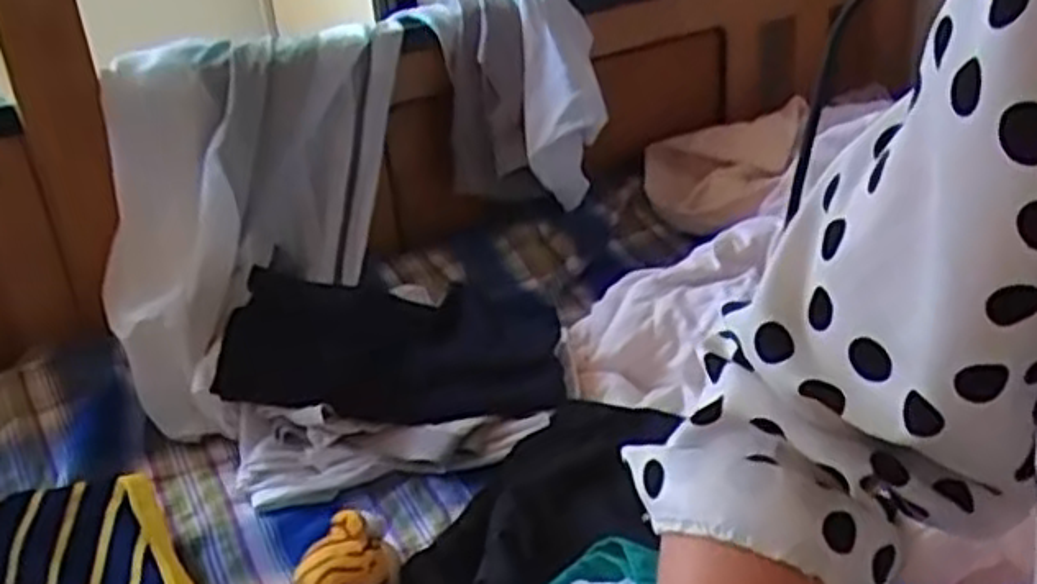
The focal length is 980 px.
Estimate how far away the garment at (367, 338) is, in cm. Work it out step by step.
Edges: (221, 345), (562, 366)
Physical size ~ 27.6 cm
Size in the image = sqrt((562 - 221)**2 + (366 - 345)**2) = 342 px
Depth = focal length * physical size / size in the image = 980 * 27.6 / 342 = 79.1 cm
